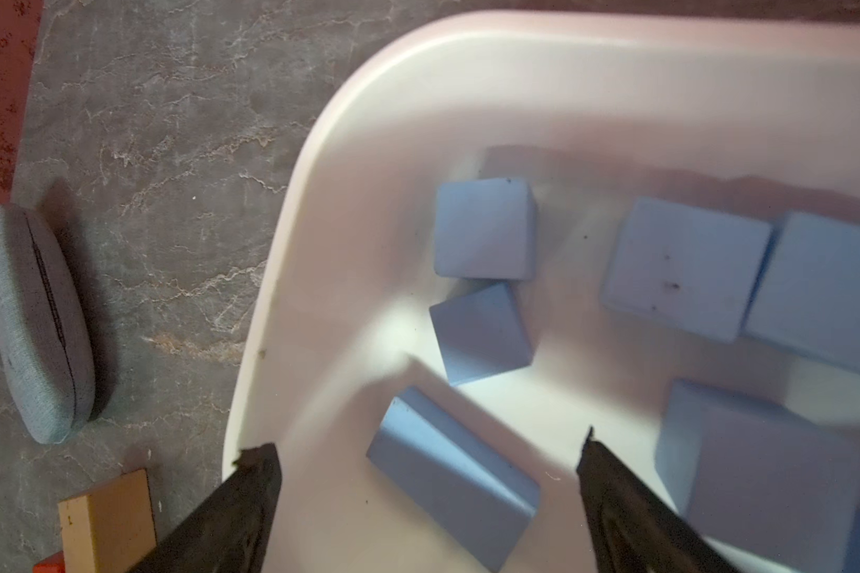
[request] Measured from the gripper's fingertips, which is farther: the white tray at pixel (x=758, y=119) or the matte sky-blue square-faced block at pixel (x=471, y=490)?
(A) the matte sky-blue square-faced block
(B) the white tray
[reply] B
[request] Which object is closer to the gripper's fingertips, the blue cube at pixel (x=485, y=211) or the blue brick at pixel (x=482, y=337)?
(A) the blue cube
(B) the blue brick
[reply] B
